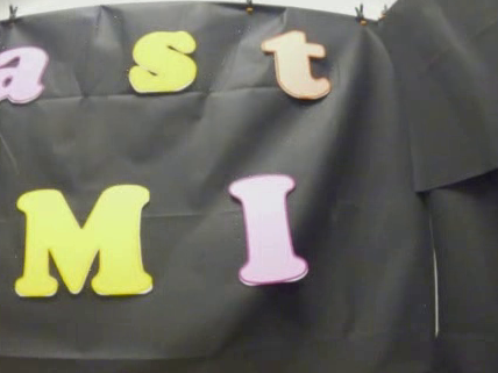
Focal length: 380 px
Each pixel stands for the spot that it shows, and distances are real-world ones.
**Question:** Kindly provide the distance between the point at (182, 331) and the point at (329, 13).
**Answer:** about 125.5cm

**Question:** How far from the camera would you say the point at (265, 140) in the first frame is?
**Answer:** about 99.2cm

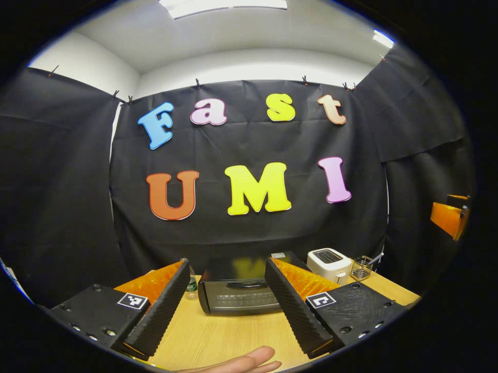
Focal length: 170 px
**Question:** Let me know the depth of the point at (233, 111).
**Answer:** about 91.1cm

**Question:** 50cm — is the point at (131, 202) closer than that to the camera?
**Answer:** no

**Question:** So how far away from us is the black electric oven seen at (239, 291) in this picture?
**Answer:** about 36.5cm

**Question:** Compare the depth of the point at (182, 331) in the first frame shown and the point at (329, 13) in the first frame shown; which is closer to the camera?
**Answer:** the point at (182, 331) in the first frame shown

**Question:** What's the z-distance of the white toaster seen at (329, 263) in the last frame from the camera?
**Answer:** about 44.5cm

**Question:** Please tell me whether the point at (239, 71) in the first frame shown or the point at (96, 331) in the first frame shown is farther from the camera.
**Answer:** the point at (239, 71) in the first frame shown

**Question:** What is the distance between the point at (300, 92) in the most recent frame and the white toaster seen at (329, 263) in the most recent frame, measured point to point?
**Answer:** about 118.1cm

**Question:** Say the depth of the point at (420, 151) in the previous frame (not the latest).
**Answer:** about 96.9cm

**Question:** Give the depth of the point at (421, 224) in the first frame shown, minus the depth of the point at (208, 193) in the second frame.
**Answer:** 12.8cm

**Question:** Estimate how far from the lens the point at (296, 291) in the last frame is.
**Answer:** about 8.5cm

